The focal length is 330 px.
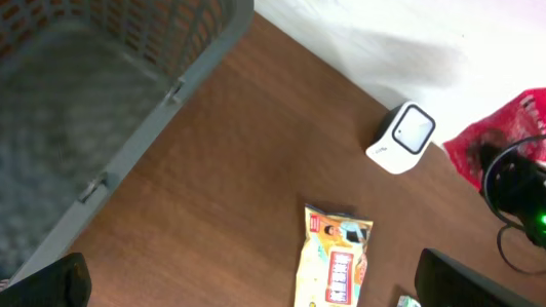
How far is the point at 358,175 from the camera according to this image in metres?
0.685

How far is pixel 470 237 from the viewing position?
2.475 feet

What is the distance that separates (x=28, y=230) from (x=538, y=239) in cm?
62.3

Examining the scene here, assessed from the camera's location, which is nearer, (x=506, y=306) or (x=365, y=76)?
(x=506, y=306)

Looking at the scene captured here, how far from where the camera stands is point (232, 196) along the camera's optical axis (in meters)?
0.567

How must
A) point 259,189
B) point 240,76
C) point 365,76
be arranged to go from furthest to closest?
point 365,76, point 240,76, point 259,189

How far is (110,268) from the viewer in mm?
466

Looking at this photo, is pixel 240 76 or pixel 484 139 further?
pixel 240 76

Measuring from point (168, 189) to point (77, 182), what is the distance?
0.435 ft

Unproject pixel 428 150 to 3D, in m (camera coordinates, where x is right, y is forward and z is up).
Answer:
(0.355, 0.781, 0.007)

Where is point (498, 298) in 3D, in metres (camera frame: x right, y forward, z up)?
(0.045, 0.068, -0.029)

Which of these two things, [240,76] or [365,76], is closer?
[240,76]

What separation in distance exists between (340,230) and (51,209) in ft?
1.479

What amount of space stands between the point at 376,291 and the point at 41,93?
0.649 metres

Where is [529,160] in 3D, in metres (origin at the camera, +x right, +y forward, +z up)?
(0.320, 0.431, -0.009)

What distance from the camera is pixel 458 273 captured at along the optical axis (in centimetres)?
8.0

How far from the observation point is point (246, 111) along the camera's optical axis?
2.056 ft

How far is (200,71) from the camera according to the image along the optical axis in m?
0.293

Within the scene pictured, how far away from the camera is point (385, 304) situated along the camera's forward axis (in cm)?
62.4

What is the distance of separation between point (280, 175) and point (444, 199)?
39.8cm

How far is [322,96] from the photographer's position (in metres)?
0.707

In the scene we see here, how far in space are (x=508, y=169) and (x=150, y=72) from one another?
53.4cm

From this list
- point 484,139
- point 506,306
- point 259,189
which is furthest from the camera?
point 259,189
